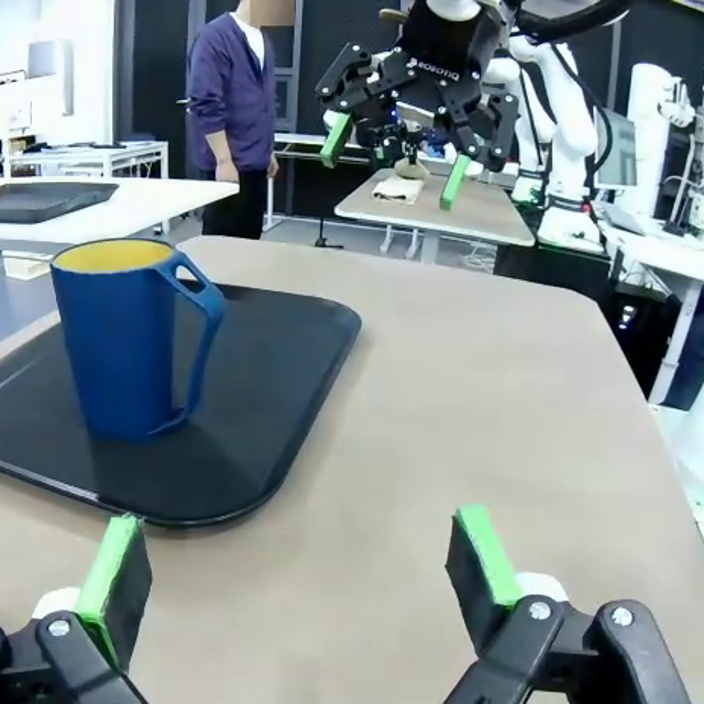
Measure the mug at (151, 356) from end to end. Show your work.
Physical size ≈ 13.1 cm
Edges: (128, 239), (166, 431)
Apparent size = √((166 − 128)² + (431 − 239)²) = 196 px
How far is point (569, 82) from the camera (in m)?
1.342
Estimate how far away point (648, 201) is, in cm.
267.3
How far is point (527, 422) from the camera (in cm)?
39.8
